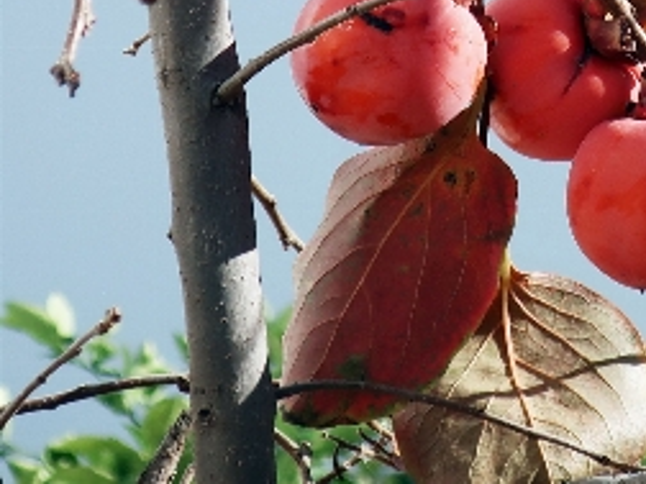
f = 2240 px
the red leaf at (x=398, y=270) width estimate: 6.7 cm
length (the red leaf at (x=398, y=270)): 12.7 cm
the ripe fruit at (x=388, y=57) distance from lens: 77.8 cm
